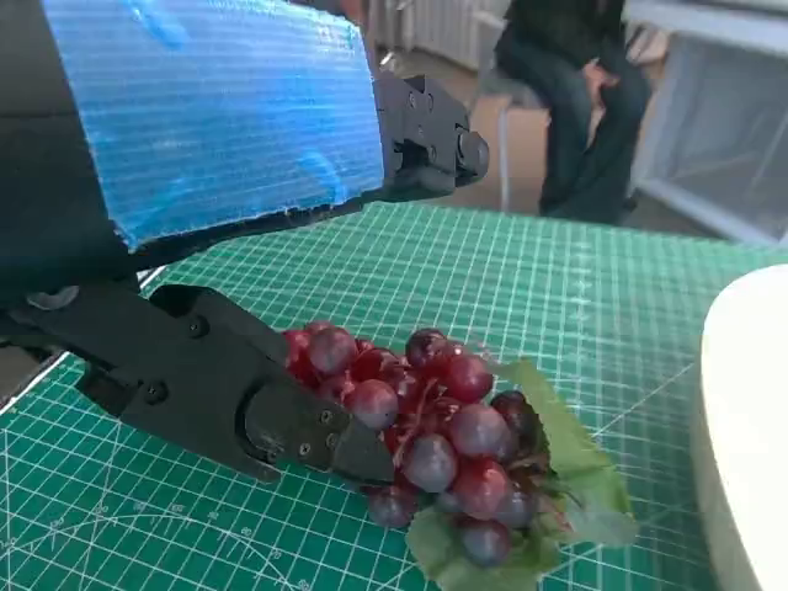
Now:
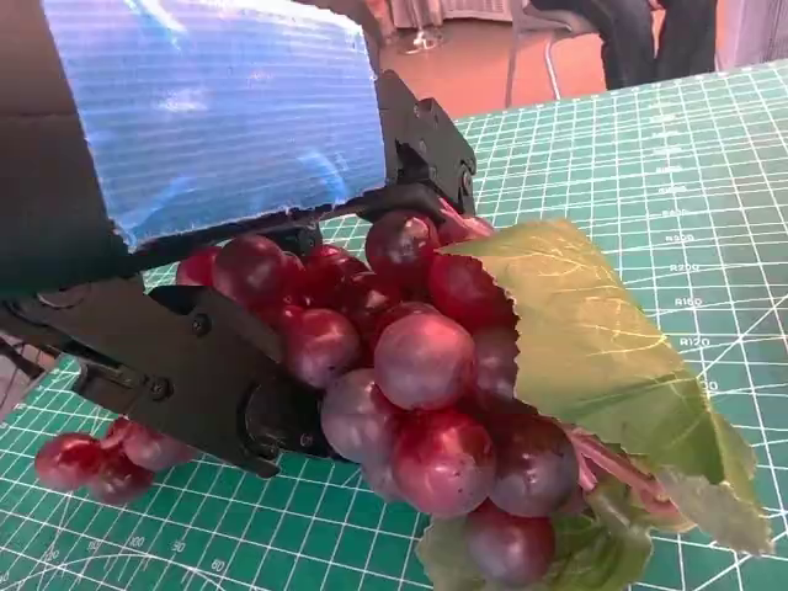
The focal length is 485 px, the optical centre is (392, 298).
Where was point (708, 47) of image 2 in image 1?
[628, 155]
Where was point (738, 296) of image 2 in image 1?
[603, 403]
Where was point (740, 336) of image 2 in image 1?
[599, 430]
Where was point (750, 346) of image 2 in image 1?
[604, 438]
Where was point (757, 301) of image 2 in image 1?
[614, 409]
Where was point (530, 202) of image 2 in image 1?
[484, 299]
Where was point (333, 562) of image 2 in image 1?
[330, 538]
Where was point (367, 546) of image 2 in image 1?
[354, 530]
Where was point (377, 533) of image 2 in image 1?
[361, 523]
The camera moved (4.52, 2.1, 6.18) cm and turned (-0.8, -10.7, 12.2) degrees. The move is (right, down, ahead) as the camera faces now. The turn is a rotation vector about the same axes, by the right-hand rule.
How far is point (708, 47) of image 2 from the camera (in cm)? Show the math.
Same point in image 1: (628, 155)
Lens distortion: small
With the camera's turn undone = (628, 155) rotated by (0.8, 10.7, -12.2) degrees = (711, 68)
Parallax in y = 68 − 47 = 21 px
Pixels from centre = 68 − 298 = -230 px
Depth = (focal length × move down − pixels from centre × move ahead) / parallax = (485 × 2.1 − (-230) × 6.18) / 21 = (1018.5 − (-1421.4)) / 21 = 2439.9 / 21 = 116.2 cm
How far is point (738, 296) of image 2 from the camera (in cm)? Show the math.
Same point in image 1: (603, 403)
Lens distortion: small
With the camera's turn undone = (603, 403) rotated by (0.8, 10.7, -12.2) degrees = (740, 345)
Parallax in y = 345 − 296 = 49 px
Pixels from centre = 345 − 298 = 47 px
Depth = (focal length × move down − pixels from centre × move ahead) / parallax = (485 × 2.1 − 47 × 6.18) / 49 = (1018.5 − 290.46) / 49 = 728.04 / 49 = 14.9 cm
